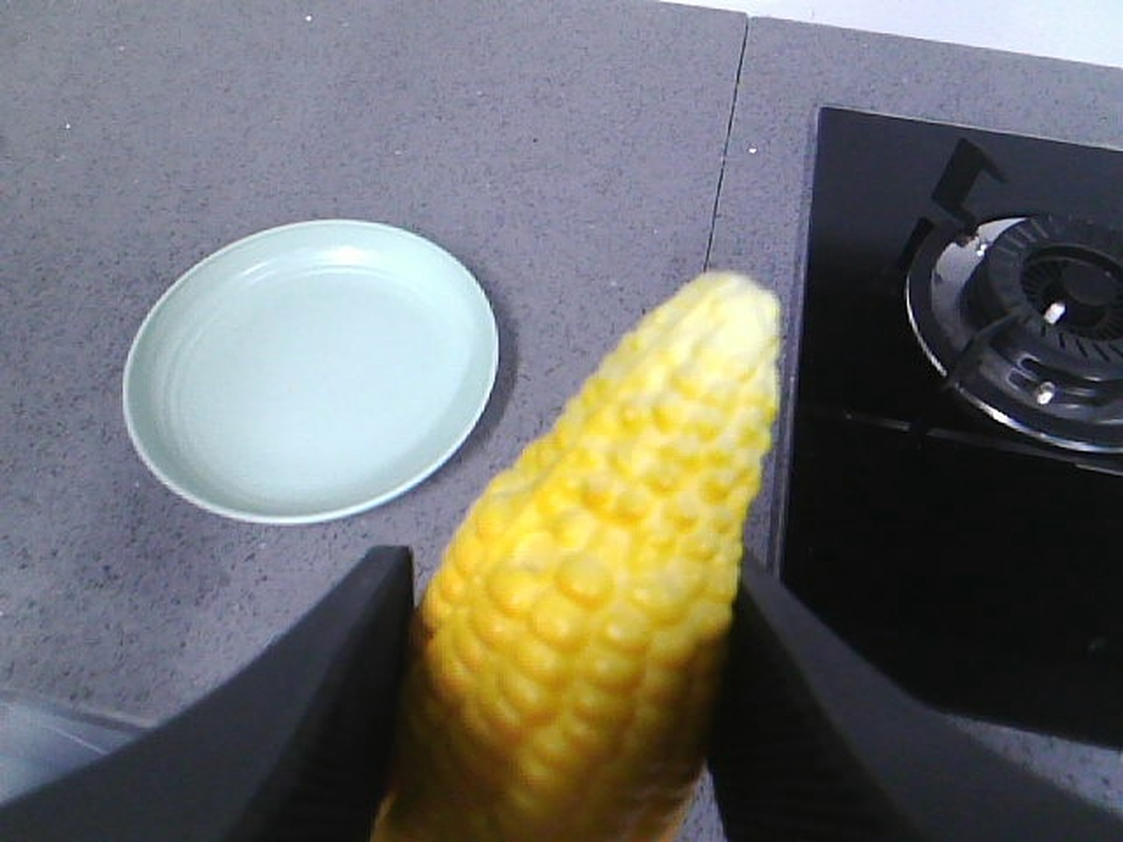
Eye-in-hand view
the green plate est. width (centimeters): 19.7
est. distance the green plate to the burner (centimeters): 40.0
